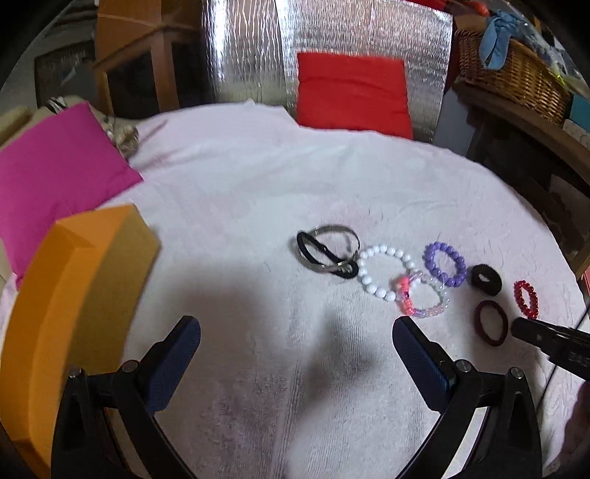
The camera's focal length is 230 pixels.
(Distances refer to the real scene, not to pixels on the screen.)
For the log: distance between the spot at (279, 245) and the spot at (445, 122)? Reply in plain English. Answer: Taking depth into account, the spot at (279, 245) and the spot at (445, 122) are 103.5 cm apart.
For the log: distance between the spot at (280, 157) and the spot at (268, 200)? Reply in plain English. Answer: Taking depth into account, the spot at (280, 157) and the spot at (268, 200) are 15.6 cm apart.
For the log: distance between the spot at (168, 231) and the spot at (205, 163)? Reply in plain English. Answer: Taking depth into account, the spot at (168, 231) and the spot at (205, 163) are 22.0 cm apart.
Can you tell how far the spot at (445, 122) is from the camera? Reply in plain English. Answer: Looking through the camera, the spot at (445, 122) is about 72.9 cm away.
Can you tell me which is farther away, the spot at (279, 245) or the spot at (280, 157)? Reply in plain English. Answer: Depth comparison of the spot at (279, 245) and the spot at (280, 157): the farther is the spot at (280, 157).
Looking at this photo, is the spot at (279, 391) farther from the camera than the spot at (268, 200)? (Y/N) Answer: N
